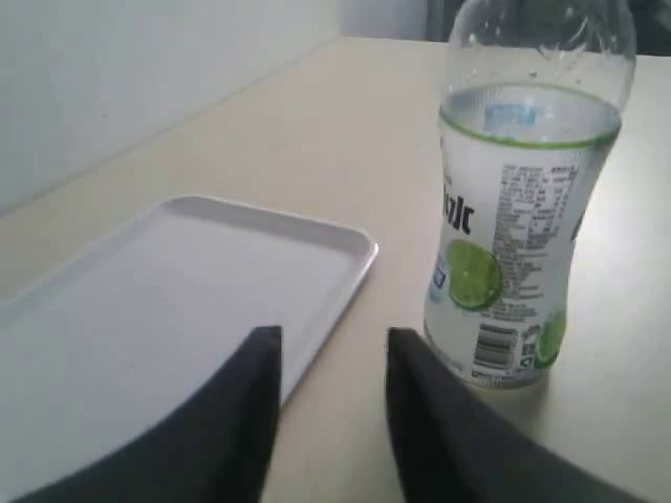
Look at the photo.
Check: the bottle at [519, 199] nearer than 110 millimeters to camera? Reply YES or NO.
NO
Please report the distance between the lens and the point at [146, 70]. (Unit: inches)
20.4 inches
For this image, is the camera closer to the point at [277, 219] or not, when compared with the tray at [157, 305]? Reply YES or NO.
NO
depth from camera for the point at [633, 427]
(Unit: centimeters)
24.1 centimeters
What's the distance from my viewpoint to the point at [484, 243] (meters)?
0.216 meters
